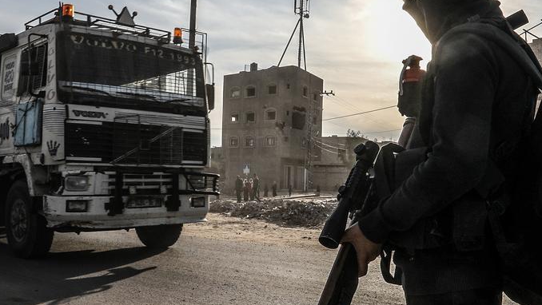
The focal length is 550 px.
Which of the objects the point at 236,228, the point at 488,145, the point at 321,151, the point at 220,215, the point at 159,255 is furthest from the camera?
the point at 321,151

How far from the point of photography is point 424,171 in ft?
5.21

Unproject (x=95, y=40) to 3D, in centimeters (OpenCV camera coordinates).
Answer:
(-250, -160, 796)

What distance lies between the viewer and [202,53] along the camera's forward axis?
9009mm

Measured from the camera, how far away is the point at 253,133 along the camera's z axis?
50.0 m

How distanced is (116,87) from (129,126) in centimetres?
59

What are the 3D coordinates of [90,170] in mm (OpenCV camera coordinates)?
(-2399, 241, 7399)

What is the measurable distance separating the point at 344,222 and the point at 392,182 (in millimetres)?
214

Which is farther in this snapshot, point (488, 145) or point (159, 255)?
point (159, 255)

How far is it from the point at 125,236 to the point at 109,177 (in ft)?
13.4

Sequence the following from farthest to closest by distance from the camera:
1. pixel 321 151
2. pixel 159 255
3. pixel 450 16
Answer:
pixel 321 151 > pixel 159 255 > pixel 450 16

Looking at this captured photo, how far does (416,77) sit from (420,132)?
330 millimetres

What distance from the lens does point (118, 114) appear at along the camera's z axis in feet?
25.3

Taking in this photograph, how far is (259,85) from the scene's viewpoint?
166 ft

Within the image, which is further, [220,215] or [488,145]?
[220,215]

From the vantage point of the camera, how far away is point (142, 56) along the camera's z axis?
27.4 ft

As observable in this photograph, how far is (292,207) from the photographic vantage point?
52.1ft

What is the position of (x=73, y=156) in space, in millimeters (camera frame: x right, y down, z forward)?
(-2580, 59, 7258)

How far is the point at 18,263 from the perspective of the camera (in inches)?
305

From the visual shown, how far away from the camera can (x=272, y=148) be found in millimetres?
48021

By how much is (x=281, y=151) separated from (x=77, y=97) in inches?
1571

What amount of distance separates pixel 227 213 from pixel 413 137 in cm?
1669

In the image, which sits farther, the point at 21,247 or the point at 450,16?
the point at 21,247
